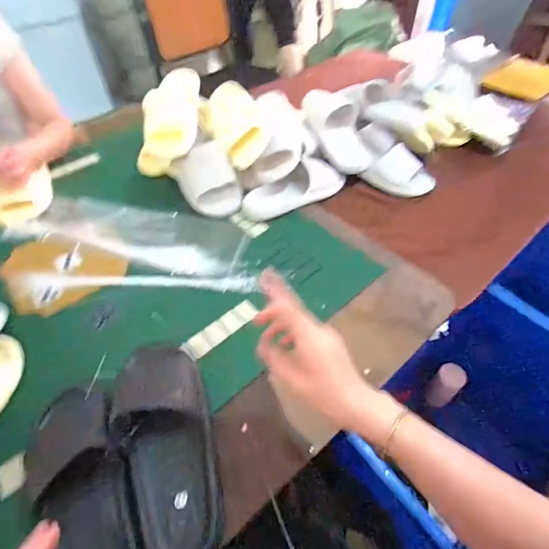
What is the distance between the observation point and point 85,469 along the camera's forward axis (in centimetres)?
38.7

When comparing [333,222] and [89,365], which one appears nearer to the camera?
[89,365]

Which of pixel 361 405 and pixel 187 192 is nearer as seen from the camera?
pixel 361 405

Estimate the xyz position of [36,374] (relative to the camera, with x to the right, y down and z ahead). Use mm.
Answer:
(-356, 149, 513)

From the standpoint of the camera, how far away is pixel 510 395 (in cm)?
82.6

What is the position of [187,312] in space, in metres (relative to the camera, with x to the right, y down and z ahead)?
(-0.151, 0.066, 0.594)

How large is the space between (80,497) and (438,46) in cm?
225.8

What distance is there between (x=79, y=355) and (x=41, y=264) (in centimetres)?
25.5

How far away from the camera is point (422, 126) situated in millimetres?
859

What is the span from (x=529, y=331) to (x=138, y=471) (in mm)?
803

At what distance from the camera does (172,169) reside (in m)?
0.80

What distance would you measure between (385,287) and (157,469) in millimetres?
427

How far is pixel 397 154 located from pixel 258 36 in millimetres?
1546

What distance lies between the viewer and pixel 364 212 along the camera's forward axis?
0.78 meters

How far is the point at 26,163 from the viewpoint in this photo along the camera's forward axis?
0.82 metres

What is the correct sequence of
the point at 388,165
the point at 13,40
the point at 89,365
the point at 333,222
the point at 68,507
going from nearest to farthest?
the point at 68,507, the point at 89,365, the point at 333,222, the point at 388,165, the point at 13,40

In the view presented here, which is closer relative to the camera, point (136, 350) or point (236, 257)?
point (136, 350)

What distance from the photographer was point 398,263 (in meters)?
0.61

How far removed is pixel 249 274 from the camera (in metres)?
0.63

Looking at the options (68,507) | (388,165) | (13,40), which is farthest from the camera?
(13,40)

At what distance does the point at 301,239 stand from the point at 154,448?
45.6cm

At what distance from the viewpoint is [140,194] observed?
0.81 metres

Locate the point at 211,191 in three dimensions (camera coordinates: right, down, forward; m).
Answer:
(-0.136, -0.179, 0.743)
